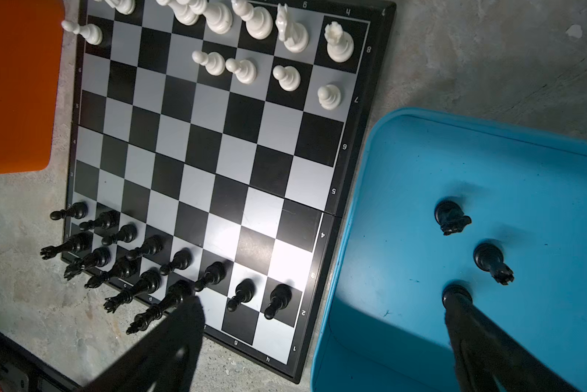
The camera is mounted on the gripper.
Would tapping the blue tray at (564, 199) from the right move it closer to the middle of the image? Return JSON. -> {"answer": "yes"}
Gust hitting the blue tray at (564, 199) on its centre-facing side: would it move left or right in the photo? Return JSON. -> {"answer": "right"}
